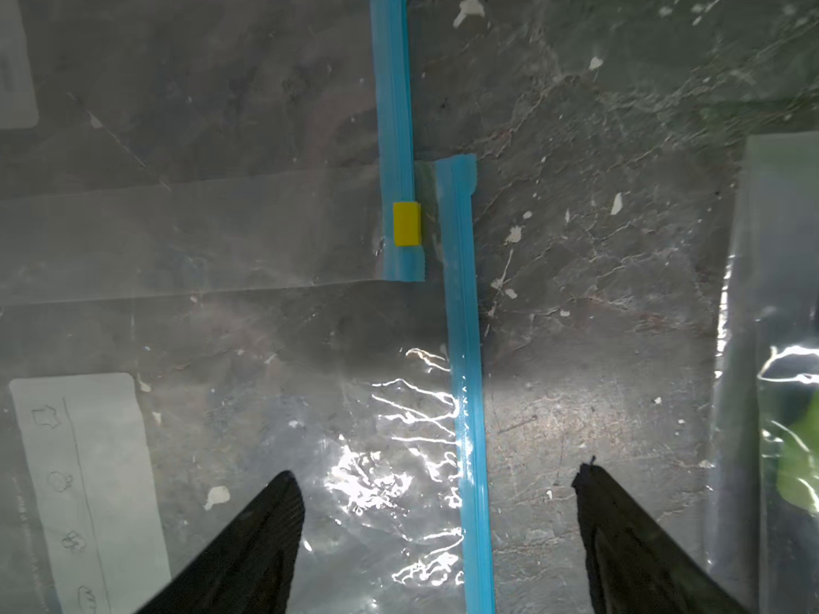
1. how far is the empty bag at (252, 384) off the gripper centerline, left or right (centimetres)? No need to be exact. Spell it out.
left: seven centimetres
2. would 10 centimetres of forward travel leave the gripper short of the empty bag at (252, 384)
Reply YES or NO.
NO
